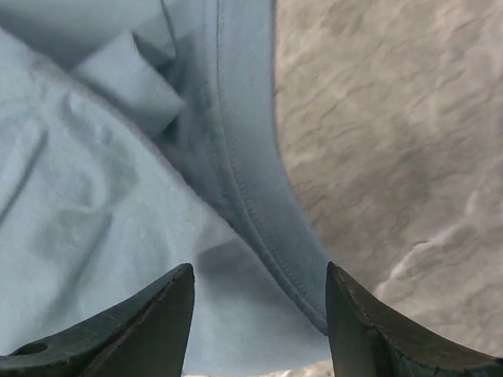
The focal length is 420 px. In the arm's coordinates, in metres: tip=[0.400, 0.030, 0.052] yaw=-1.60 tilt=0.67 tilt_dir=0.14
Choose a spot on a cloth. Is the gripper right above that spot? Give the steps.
Cloth: at (103, 156)
Spot straight below the gripper: (273, 246)
Gap right in the image ≈ -0.064 m
Gap up in the image ≈ 0.041 m
Image right, in the arm's axes = (cos(yaw), sin(yaw)) = (cos(-1.60), sin(-1.60)) = (-0.029, -1.000)
Image up, in the arm's axes = (-sin(yaw), cos(yaw)) = (1.000, -0.029)
Move = gap right · image right + gap up · image up = -0.064 · (-0.029, -1.000) + 0.041 · (1.000, -0.029) = (0.043, 0.063) m
Target = tip + move = (0.400, 0.030) + (0.043, 0.063) = (0.443, 0.093) m
Length of the move = √(0.043² + 0.063²) = 0.076 m
Lined up (within 0.02 m)? 0.076 ≥ 0.02, so no
